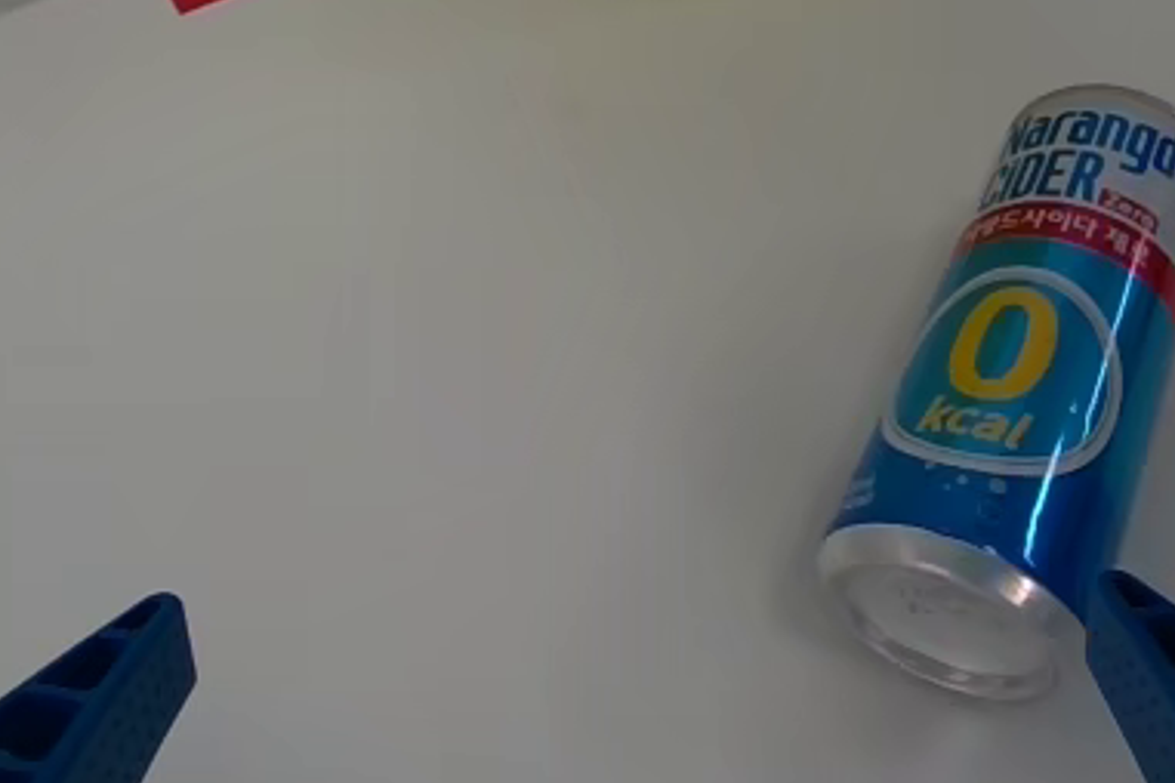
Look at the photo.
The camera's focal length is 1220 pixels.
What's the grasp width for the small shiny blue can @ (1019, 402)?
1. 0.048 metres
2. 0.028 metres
1
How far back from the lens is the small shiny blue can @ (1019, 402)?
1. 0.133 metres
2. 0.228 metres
2
